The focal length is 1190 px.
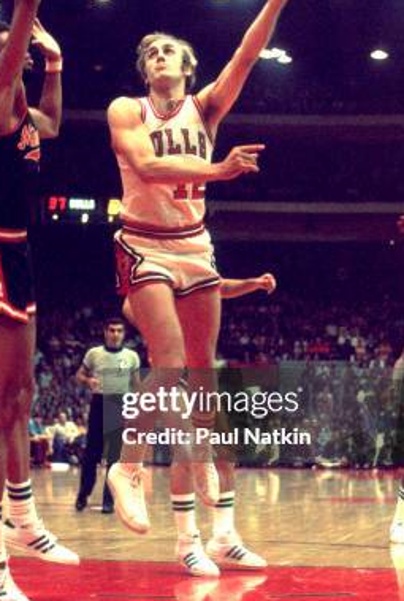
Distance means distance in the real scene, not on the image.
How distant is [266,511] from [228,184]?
2333 cm

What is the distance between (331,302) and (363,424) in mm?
14280

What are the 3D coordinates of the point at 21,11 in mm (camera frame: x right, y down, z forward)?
(-708, -1130, 4608)

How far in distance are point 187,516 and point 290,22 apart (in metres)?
19.8

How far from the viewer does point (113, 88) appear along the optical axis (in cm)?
3143

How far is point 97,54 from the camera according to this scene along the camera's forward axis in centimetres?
2795

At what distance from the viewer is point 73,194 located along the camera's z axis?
3061 centimetres

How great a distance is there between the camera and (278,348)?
31.9m

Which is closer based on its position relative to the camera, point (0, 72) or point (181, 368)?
point (0, 72)

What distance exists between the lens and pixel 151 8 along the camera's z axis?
23584 mm

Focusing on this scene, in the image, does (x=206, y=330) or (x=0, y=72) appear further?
(x=206, y=330)

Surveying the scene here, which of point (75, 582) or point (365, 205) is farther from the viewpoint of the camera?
point (365, 205)

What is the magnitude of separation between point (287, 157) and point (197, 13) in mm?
10501

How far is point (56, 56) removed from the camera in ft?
18.0

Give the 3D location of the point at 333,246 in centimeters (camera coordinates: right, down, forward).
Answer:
(385, -158, 3490)

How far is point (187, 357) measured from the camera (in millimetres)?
6110

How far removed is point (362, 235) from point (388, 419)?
1392 centimetres

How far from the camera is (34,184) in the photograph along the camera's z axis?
16.3ft

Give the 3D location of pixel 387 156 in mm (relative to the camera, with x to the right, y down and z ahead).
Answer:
(5362, -4173, 34399)

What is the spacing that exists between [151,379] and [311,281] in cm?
2947

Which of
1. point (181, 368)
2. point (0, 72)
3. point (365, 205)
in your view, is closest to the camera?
point (0, 72)

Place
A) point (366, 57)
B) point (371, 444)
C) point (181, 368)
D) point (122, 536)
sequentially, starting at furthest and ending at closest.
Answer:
1. point (366, 57)
2. point (371, 444)
3. point (122, 536)
4. point (181, 368)

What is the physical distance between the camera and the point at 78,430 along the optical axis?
2274 cm
